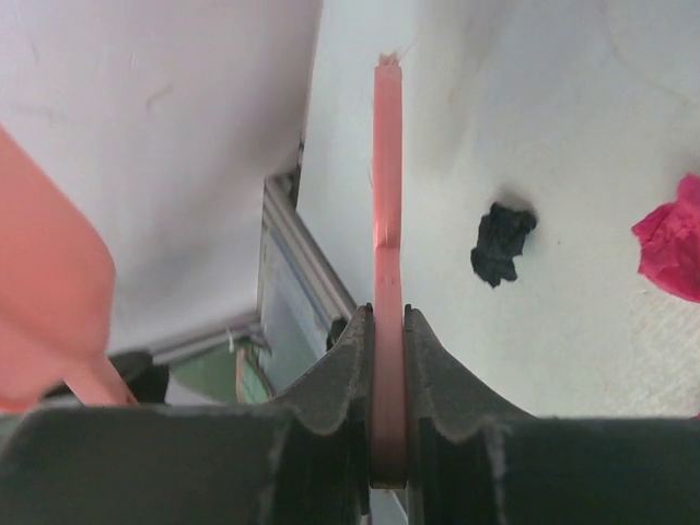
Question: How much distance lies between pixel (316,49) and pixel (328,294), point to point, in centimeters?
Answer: roughly 23.5 cm

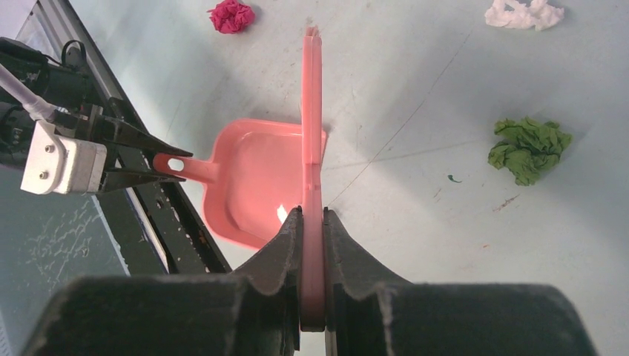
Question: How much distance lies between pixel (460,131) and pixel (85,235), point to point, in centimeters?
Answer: roughly 56.3 cm

